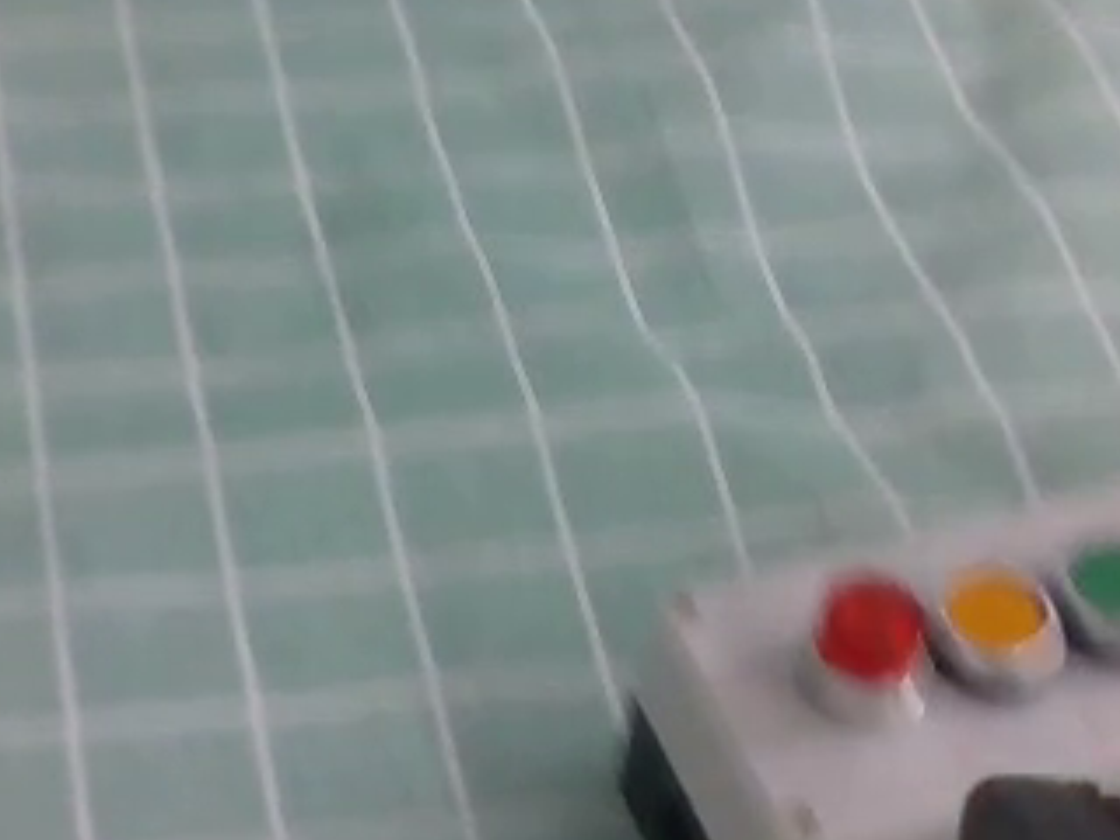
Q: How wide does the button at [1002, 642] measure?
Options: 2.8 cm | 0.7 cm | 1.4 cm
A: 2.8 cm
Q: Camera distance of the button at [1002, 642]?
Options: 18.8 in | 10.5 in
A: 18.8 in
